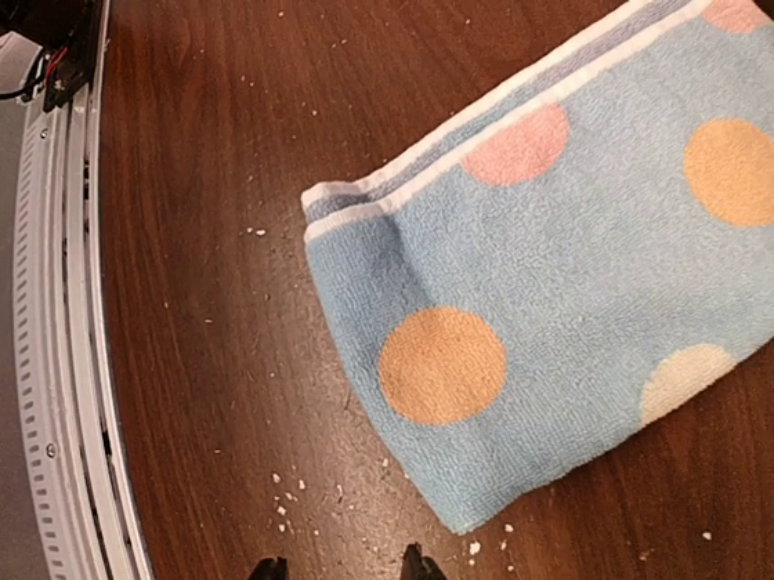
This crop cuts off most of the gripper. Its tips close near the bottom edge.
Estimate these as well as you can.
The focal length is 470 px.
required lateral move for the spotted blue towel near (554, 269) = right
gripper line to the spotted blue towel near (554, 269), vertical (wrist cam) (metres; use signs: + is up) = +0.04
